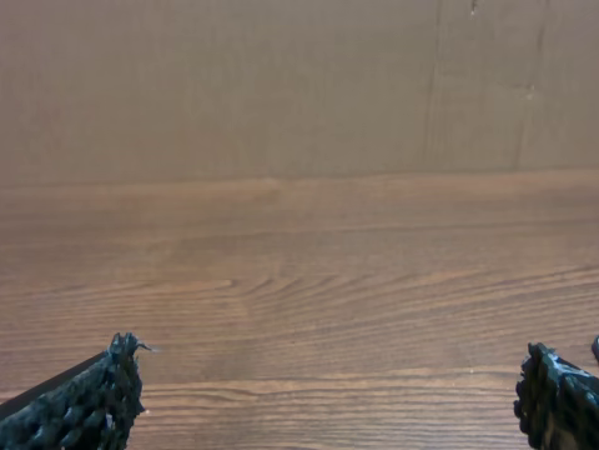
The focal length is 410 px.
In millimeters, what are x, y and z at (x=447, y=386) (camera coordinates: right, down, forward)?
(106, 116, 280)

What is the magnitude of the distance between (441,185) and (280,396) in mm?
398

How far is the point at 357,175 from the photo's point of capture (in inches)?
24.30

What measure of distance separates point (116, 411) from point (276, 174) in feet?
1.80

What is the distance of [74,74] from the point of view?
57.0 cm

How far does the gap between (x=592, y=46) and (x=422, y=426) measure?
0.56 meters

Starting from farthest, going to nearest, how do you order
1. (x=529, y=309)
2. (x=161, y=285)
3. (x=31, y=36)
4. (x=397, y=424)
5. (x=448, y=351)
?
(x=31, y=36), (x=161, y=285), (x=529, y=309), (x=448, y=351), (x=397, y=424)

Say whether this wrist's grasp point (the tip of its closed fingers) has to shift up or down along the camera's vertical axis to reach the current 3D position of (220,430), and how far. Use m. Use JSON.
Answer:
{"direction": "down", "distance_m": 0.100}

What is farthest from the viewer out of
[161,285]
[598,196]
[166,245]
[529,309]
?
[598,196]

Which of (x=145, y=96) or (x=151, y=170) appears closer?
(x=145, y=96)

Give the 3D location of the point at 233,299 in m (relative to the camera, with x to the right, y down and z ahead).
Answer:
(-0.060, 0.069, 0.385)

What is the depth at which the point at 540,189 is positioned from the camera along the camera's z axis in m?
0.54

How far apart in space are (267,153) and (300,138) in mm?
54

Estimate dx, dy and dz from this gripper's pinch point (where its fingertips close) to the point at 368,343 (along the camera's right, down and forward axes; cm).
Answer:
(4.9, 6.1, 22.9)

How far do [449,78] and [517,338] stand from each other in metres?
0.38

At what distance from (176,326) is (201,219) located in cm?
19.6

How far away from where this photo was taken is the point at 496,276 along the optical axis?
382 mm

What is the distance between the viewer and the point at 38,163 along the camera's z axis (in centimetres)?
63.4

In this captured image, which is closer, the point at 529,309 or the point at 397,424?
the point at 397,424

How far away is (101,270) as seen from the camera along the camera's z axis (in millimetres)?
441

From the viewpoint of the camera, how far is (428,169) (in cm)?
61.1

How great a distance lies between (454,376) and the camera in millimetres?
287

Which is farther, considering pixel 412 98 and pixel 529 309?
pixel 412 98

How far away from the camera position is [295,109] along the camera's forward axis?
1.895 ft

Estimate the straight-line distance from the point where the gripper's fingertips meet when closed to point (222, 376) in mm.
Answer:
235

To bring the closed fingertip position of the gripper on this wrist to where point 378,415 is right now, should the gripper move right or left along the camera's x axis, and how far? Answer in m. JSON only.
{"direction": "right", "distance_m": 0.046}

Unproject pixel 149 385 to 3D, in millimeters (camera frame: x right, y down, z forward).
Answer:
(-109, 117, 305)
